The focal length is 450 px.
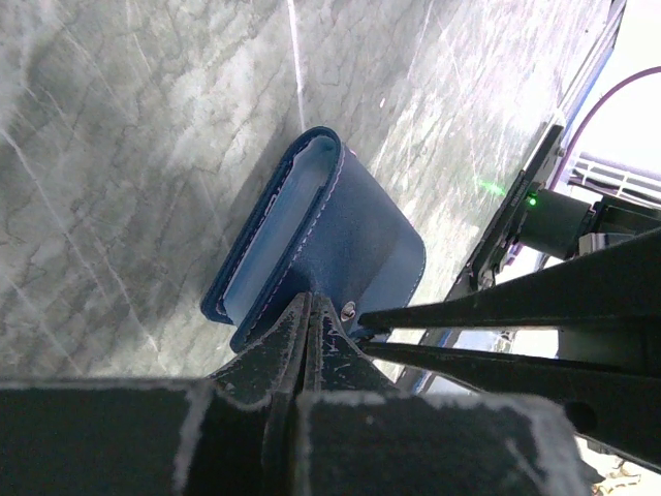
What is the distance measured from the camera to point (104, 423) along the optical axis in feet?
0.105

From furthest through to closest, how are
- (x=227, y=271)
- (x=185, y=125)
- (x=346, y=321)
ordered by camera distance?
(x=346, y=321)
(x=227, y=271)
(x=185, y=125)

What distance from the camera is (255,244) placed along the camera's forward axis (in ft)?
0.479

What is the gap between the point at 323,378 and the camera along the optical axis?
8.0 cm

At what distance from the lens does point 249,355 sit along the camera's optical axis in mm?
92

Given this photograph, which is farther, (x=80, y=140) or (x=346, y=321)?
(x=346, y=321)

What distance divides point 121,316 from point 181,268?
0.069 feet

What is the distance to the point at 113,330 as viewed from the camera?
0.121 metres

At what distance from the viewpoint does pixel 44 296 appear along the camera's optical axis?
3.98 inches

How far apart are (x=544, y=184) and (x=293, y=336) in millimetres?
475

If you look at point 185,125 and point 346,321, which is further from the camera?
point 346,321

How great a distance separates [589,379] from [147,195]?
0.397 feet

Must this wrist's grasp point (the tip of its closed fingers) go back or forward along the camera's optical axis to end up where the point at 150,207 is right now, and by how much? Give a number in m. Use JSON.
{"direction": "back", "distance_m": 0.035}

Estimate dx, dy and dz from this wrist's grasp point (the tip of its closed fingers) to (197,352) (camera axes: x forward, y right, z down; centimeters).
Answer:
(0.4, -4.0, 1.8)

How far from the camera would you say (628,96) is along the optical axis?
0.617 metres

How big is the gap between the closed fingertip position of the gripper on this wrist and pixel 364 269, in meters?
0.028

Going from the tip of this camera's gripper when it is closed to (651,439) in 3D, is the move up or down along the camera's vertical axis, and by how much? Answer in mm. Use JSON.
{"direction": "down", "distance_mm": 24}

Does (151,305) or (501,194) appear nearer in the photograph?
(151,305)

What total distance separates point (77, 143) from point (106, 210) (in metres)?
0.018

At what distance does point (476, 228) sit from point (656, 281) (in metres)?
0.297

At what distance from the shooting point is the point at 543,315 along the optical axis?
0.124 metres

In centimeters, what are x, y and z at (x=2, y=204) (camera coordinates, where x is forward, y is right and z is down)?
(8.7, -6.5, -0.9)

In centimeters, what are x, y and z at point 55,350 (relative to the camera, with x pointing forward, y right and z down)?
(10.9, -6.8, 2.5)

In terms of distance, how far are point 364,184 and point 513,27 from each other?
0.189 m

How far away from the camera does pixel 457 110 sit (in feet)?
0.819

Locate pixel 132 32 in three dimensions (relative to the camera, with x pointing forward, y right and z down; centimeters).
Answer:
(9.4, -4.2, -4.6)

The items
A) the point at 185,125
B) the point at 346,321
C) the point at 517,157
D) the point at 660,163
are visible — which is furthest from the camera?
the point at 660,163
